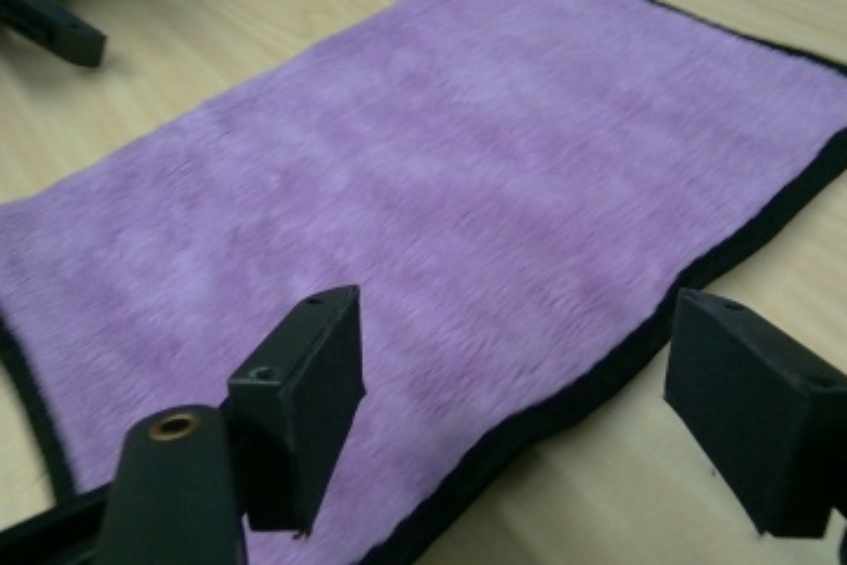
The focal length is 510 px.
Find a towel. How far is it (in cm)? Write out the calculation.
Location: (462, 201)
Edge pixels: (47, 462), (834, 64)
Apparent size = √((834 − 47)² + (462 − 64)²) = 882 px
Real size ≈ 30.4 cm
Depth = focal length × real size / apparent size = 510 × 30.4 / 882 = 17.6 cm
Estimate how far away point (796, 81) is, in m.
0.198
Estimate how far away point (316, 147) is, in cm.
19.7
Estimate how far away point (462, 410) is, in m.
0.142
